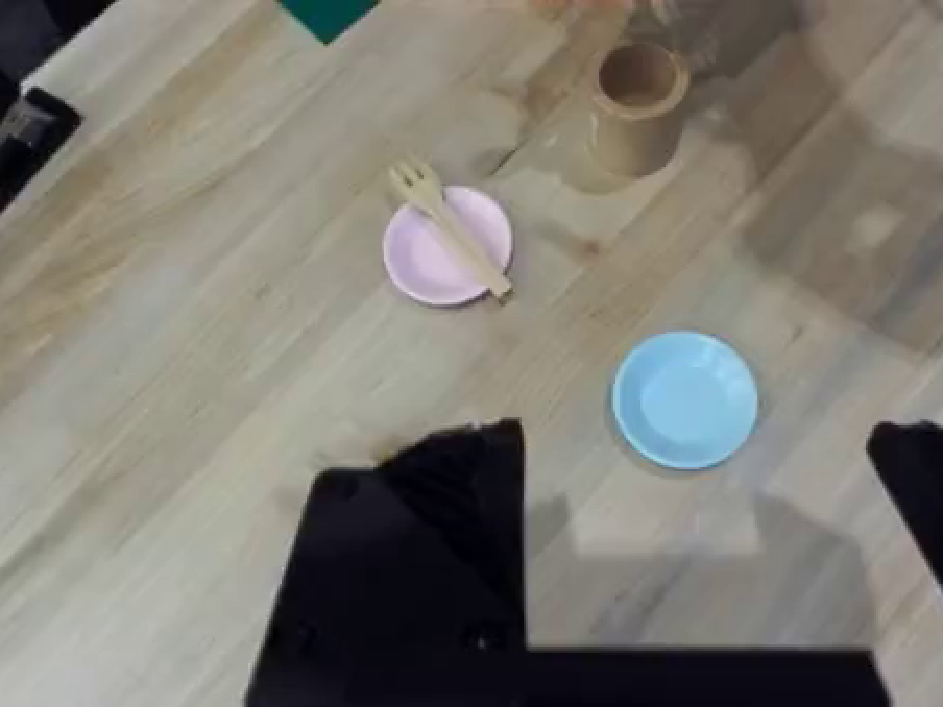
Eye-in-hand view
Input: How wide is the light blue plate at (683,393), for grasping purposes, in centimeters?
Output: Approximately 8.0 cm.
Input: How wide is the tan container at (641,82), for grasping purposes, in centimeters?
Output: Approximately 4.9 cm.
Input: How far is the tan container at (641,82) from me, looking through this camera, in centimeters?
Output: It's roughly 45.6 cm from the lens.
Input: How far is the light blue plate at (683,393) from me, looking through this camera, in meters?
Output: 0.429 m.
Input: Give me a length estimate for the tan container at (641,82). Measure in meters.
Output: 0.075 m, roughly.
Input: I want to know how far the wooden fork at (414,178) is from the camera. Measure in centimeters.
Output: The wooden fork at (414,178) sits about 46.9 cm away.
